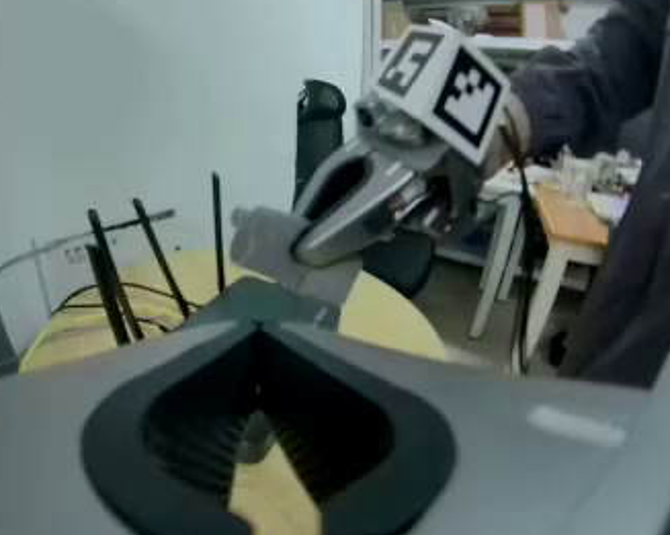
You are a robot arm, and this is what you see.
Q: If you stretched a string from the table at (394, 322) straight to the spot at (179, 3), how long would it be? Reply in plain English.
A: ~75.2 cm
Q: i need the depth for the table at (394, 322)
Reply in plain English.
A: That's 50.5 cm.
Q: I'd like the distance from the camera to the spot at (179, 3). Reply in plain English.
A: About 43.4 cm.
